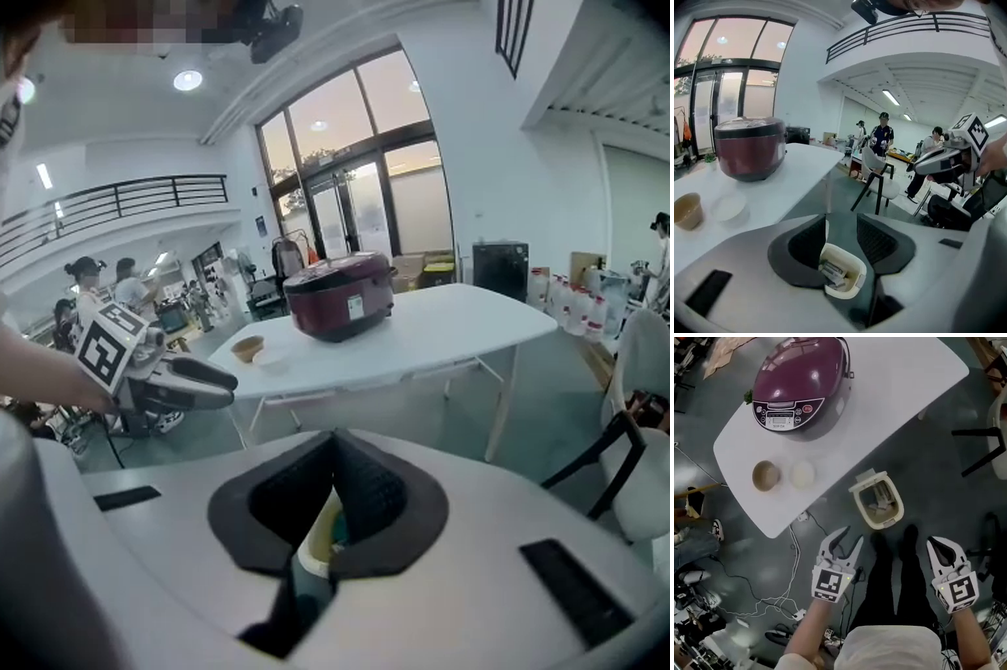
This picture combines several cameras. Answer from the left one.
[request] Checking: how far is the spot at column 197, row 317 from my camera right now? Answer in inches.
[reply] Approx. 174.6 in.
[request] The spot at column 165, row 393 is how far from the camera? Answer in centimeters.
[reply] Approx. 18.0 cm.
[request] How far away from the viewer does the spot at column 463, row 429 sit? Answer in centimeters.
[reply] Approx. 92.9 cm.
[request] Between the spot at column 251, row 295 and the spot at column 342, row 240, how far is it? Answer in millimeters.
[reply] Approx. 1968 mm.
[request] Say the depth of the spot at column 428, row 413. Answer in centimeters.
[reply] Approx. 110.6 cm.
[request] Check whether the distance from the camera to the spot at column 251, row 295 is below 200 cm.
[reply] No.
